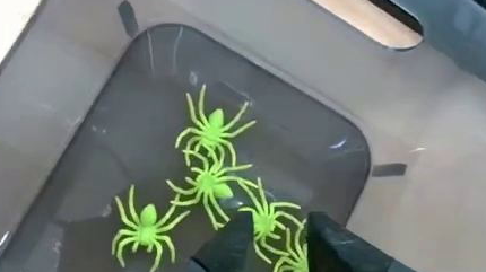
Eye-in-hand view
* **lateral correction for the dark grey bin at column 482, row 161:** 4.1 inches to the right.
* **gripper advance to level with the dark grey bin at column 482, row 161:** 3.0 inches.
